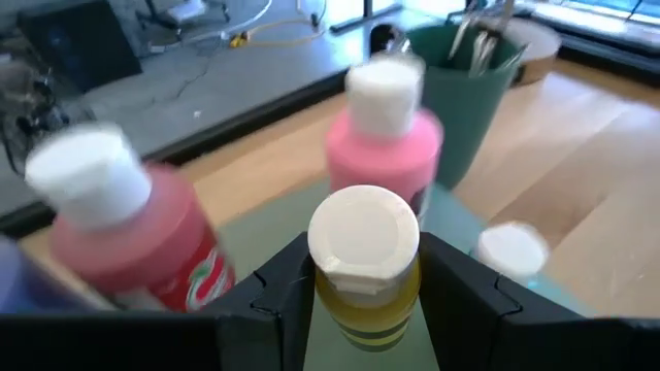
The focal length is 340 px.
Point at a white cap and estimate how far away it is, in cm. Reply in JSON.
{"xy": [86, 174], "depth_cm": 9.7}
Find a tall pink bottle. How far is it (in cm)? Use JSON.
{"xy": [384, 139], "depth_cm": 13.1}
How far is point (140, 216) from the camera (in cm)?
11.3
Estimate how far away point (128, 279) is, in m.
0.11
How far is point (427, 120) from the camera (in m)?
0.14
